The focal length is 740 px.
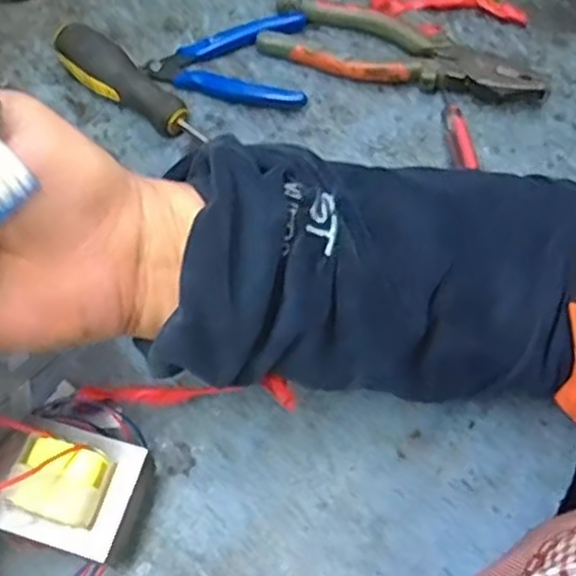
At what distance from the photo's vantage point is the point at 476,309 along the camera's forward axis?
0.33m

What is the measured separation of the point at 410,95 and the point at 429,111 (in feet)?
0.06

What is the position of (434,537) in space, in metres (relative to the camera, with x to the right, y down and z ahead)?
(0.076, 0.131, 0.386)

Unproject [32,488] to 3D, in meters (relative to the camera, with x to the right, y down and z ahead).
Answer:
(-0.119, 0.093, 0.342)

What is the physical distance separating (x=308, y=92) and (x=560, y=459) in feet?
0.95

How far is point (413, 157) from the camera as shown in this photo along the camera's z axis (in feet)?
1.63

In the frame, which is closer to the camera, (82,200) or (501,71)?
(82,200)

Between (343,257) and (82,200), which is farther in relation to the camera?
(343,257)

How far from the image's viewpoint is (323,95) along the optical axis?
51.6cm

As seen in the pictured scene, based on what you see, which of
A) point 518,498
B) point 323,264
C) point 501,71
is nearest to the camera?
point 323,264

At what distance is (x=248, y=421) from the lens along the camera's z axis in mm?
413

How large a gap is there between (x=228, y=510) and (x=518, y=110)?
1.070 ft

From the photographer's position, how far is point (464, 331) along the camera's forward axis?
13.03 inches

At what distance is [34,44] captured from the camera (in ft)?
1.77

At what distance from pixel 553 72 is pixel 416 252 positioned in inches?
10.90

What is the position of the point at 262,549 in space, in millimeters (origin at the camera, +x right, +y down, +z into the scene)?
(-13, 137, 384)

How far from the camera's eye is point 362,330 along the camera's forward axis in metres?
0.32

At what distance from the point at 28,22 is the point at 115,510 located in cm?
37.5

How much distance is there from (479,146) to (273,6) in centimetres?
18.9

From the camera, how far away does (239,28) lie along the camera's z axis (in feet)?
1.75

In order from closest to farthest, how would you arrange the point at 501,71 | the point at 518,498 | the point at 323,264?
1. the point at 323,264
2. the point at 518,498
3. the point at 501,71

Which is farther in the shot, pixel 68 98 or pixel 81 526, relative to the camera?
pixel 68 98

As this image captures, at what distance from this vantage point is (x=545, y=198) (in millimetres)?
357
